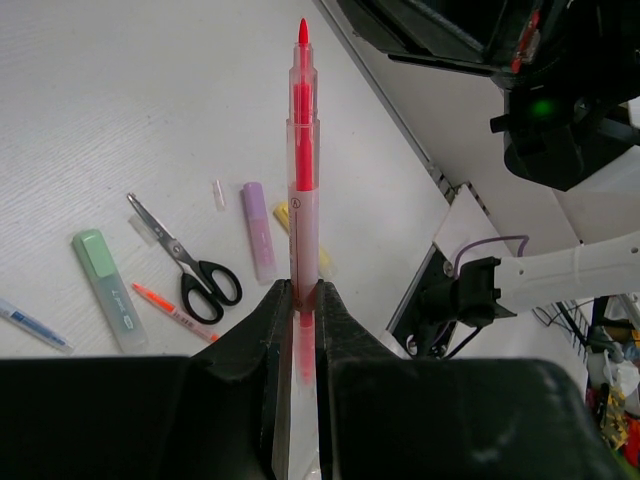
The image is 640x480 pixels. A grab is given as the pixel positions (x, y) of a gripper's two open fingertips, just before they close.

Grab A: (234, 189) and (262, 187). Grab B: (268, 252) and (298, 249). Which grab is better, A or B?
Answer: A

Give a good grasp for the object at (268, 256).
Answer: [[240, 226], [272, 222]]

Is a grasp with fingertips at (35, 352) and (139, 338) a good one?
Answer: No

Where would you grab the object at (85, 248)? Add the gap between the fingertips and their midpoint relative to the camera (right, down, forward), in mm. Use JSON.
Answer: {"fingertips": [[83, 300], [133, 280]], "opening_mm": 45, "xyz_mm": [-195, 41, 355]}

